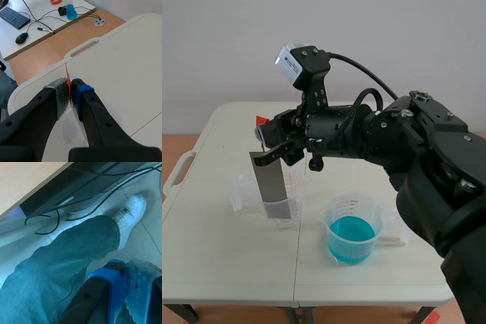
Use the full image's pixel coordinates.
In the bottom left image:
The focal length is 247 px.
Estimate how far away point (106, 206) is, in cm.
116.5
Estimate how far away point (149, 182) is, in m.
1.085
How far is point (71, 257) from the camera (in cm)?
84.2
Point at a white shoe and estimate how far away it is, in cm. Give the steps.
Pixel: (132, 211)
Edges: (117, 214), (134, 225)
Size in the image = √((134 - 117)² + (225 - 214)²) = 20 px
Actual size ≈ 9.2 cm
Distance from the camera = focal length × actual size / size in the image = 247 × 9.2 / 20 = 113.6 cm
